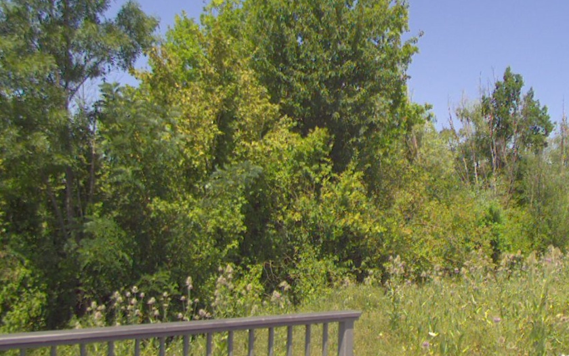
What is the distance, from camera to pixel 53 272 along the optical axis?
1085cm

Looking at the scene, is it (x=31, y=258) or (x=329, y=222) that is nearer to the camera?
(x=31, y=258)

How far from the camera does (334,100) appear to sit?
667 inches

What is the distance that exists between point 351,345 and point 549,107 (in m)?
41.0

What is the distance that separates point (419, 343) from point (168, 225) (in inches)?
214

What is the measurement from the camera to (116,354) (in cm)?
1015

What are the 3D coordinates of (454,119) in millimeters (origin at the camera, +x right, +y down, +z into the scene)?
(11201, -3701, 44040)

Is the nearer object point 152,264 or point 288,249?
point 152,264

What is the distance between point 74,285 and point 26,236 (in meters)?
2.31

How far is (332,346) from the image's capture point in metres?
8.66

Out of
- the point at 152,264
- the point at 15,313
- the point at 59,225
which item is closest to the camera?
the point at 15,313

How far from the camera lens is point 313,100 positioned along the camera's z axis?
56.2 feet

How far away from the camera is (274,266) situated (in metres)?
14.7

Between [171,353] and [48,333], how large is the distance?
2.23 m

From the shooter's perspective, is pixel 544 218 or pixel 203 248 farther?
pixel 544 218

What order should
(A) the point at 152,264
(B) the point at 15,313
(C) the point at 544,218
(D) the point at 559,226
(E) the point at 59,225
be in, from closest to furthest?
1. (B) the point at 15,313
2. (E) the point at 59,225
3. (A) the point at 152,264
4. (D) the point at 559,226
5. (C) the point at 544,218

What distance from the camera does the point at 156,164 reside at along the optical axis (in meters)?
11.2

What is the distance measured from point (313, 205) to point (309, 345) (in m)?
6.26

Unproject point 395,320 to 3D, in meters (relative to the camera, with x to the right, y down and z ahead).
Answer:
(1.57, 1.93, 9.29)

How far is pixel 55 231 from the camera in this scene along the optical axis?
11965mm

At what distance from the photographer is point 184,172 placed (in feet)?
46.1

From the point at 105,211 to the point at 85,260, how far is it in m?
1.37

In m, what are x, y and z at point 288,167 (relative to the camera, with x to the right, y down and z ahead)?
(0.10, -0.24, 16.04)
